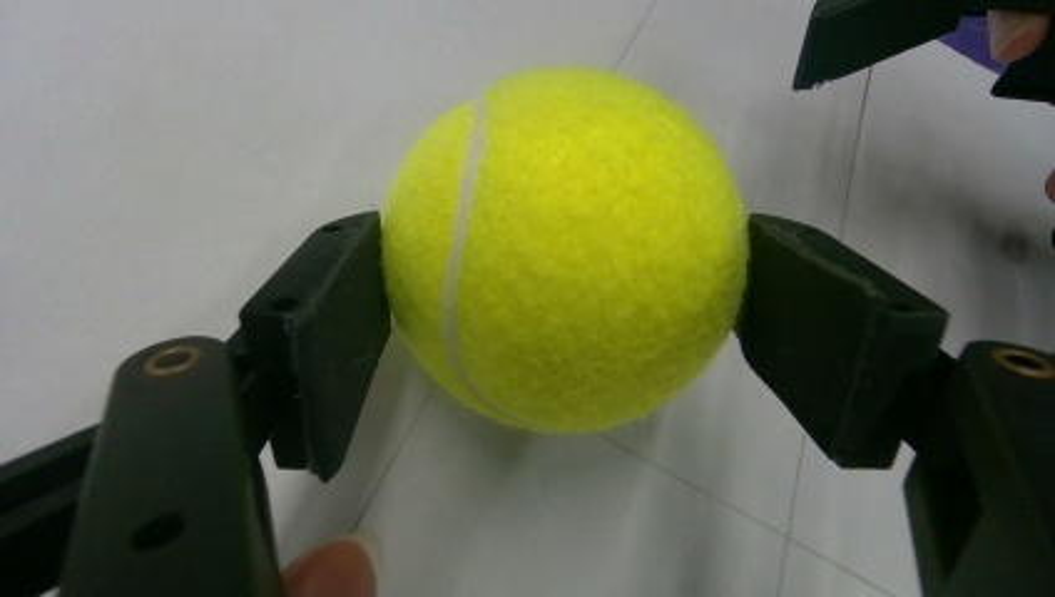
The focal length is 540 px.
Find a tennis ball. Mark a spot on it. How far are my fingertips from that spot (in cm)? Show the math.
Where the fingertips would meet: at (551, 275), depth ≈ 10.8 cm
Tennis ball: at (566, 220), depth ≈ 8.0 cm
Ahead = object depth - fingertip depth = 8.0 - 10.8 = -2.8 cm
Right of the fingertips ≈ 0.1 cm
Down from the fingertips ≈ -0.7 cm
Straight-line distance = √(ahead² + right² + down²) = √((-2.8)² + 0.1² + (-0.7)²) = 2.9 cm
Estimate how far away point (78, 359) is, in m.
0.102
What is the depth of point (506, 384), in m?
0.090
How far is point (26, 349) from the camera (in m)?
0.101
